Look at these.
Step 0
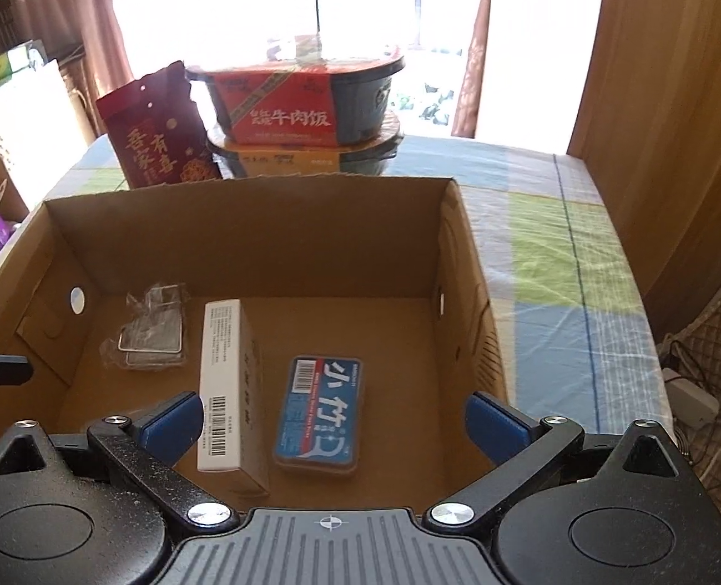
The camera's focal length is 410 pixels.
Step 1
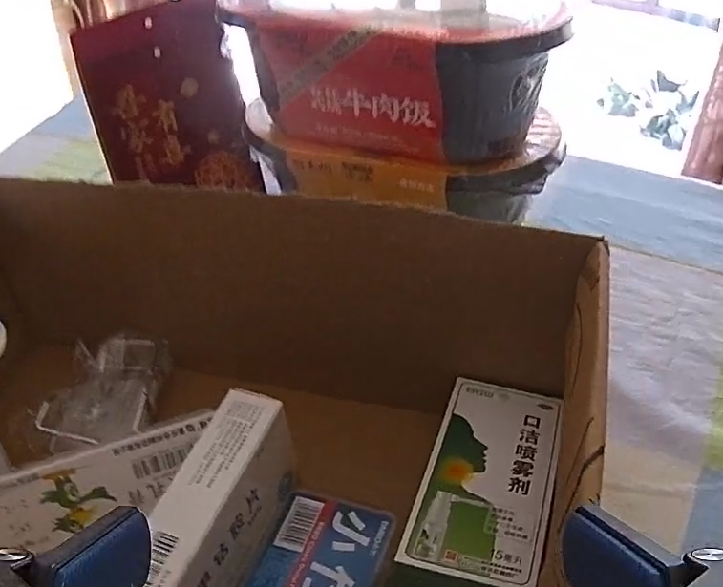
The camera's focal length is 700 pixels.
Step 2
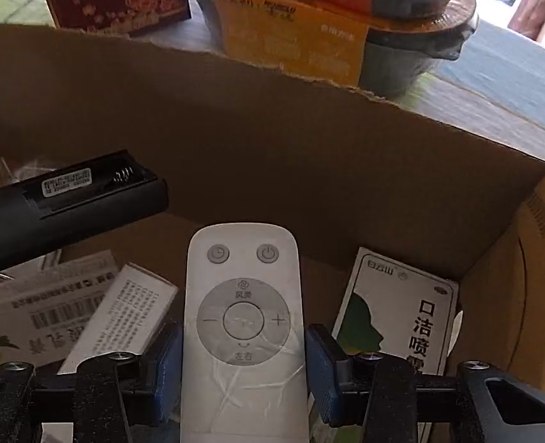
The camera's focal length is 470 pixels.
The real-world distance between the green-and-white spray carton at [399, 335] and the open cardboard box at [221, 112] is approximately 0.125 metres.
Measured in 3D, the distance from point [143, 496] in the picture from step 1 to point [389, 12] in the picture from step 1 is 0.276 metres.
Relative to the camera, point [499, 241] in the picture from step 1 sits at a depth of 0.297 metres.
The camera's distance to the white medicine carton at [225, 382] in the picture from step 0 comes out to 0.241 metres.
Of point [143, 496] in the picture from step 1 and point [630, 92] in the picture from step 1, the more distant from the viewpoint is point [630, 92] in the picture from step 1.
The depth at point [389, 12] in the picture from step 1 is 0.365 metres.
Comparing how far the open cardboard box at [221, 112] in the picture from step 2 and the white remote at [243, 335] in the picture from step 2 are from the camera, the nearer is the white remote.
